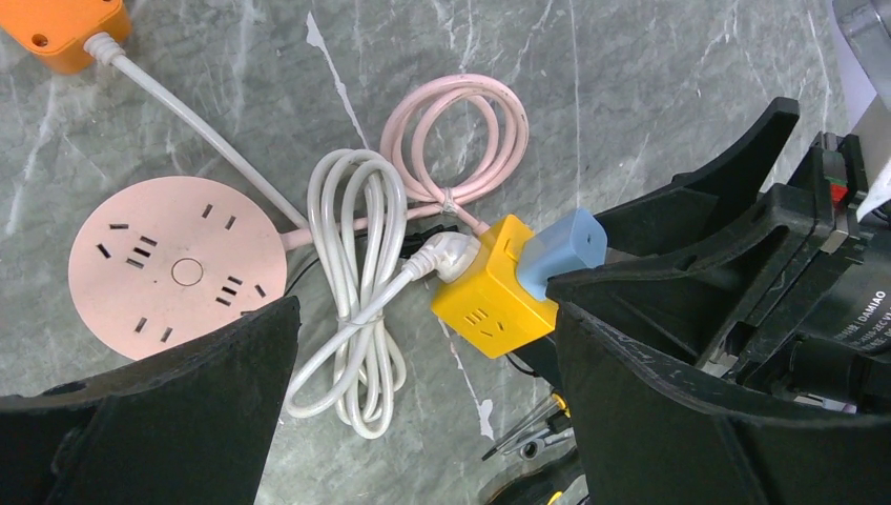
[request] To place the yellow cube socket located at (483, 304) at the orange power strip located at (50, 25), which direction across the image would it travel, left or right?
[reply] left
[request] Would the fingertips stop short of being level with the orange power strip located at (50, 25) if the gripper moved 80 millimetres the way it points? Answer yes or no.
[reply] Yes.
